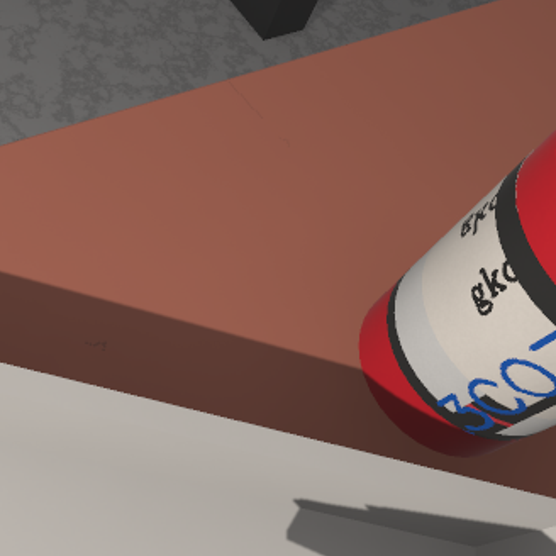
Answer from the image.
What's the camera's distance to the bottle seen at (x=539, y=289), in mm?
Roughly 129 millimeters.
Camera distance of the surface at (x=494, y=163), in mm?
Roughly 250 millimeters.
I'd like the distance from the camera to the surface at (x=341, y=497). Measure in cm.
Roughly 13.9 centimeters.
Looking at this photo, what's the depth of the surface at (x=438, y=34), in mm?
Roughly 280 millimeters.
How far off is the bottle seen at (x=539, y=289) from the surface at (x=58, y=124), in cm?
Roughly 134.5 centimeters.
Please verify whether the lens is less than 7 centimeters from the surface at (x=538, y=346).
Nope.
